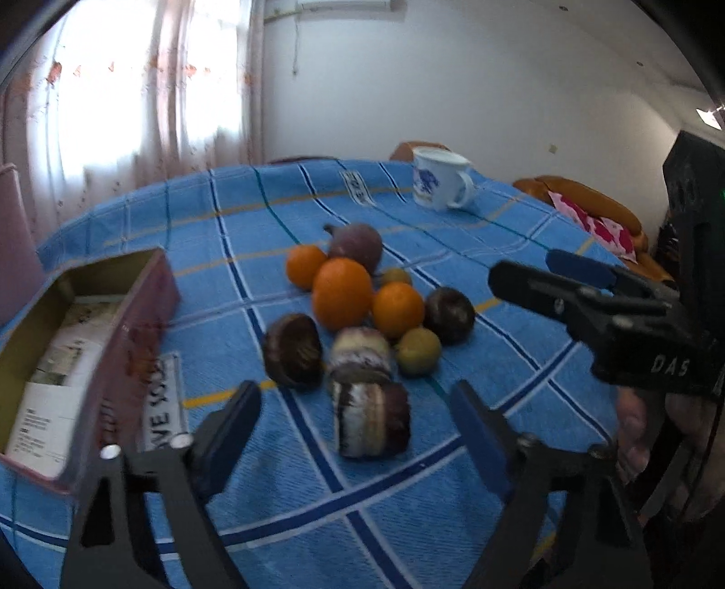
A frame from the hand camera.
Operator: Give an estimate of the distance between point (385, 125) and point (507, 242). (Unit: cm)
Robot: 229.7 cm or so.
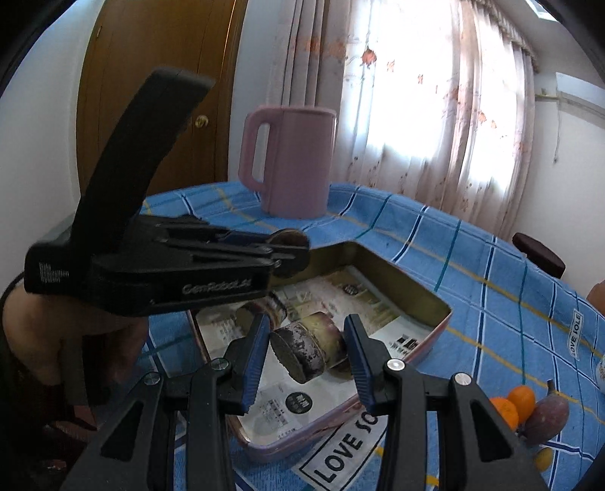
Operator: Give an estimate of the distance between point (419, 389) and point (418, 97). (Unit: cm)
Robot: 139.3 cm or so.
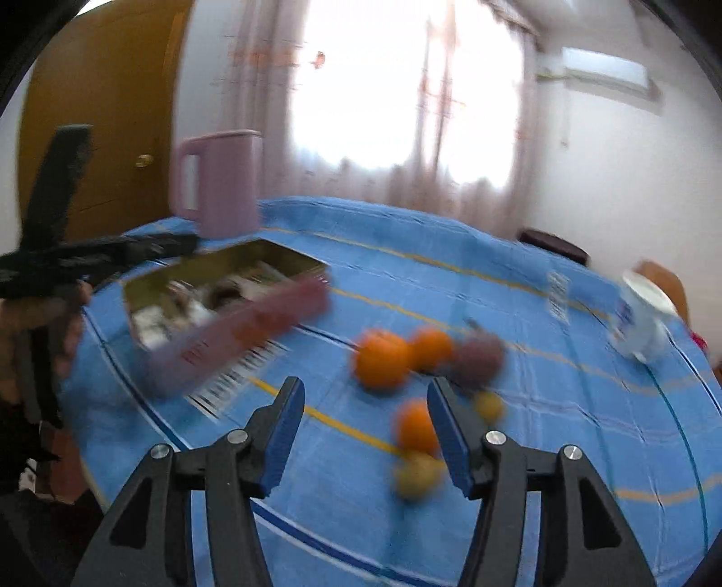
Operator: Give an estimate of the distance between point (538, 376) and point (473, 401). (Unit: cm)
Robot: 8.6 cm or so.
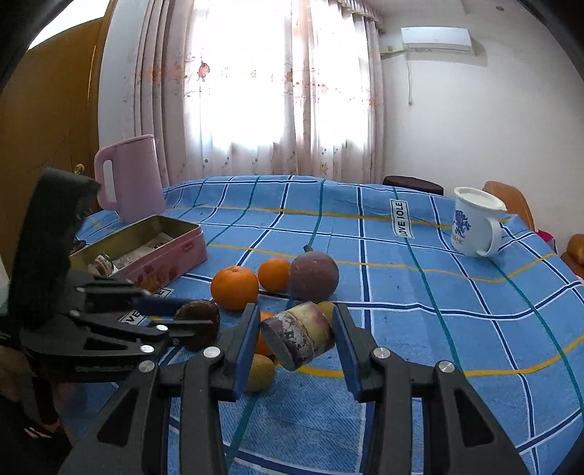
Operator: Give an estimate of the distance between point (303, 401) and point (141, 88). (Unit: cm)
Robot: 129.2 cm or so.
